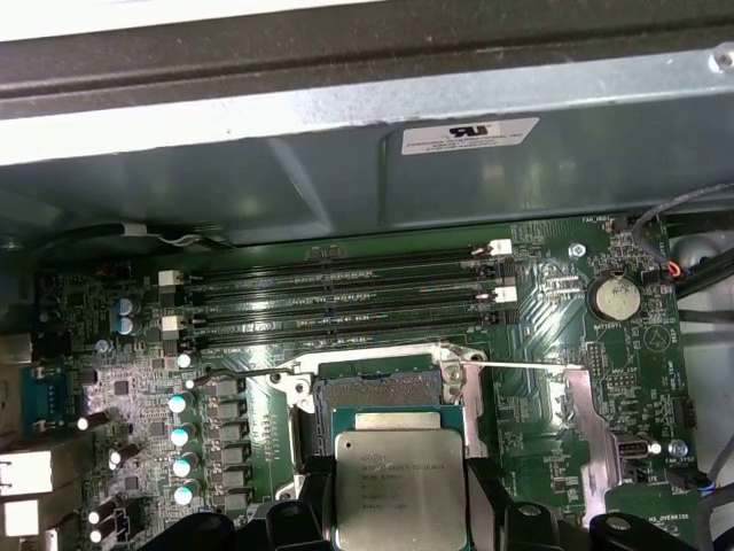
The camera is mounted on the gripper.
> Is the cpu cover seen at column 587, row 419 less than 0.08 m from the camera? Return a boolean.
false
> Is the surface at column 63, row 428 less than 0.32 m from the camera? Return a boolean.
true
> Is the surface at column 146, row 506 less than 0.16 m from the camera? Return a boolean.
false
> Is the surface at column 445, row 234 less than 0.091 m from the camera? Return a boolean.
false
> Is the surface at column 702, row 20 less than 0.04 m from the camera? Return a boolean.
false
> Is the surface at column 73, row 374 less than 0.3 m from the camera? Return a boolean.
true
